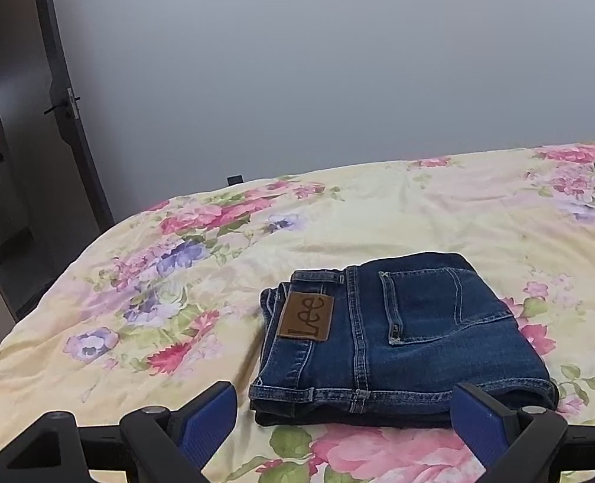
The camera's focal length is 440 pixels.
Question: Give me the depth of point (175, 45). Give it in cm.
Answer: Roughly 204.3 centimeters.

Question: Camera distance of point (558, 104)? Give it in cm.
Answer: It's roughly 172.7 centimeters from the lens.

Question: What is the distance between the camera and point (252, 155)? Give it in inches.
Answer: 86.6 inches from the camera.

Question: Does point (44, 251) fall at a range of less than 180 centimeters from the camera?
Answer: no

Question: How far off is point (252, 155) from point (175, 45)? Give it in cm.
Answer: They're about 71.6 centimeters apart.

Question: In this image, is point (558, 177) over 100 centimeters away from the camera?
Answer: no

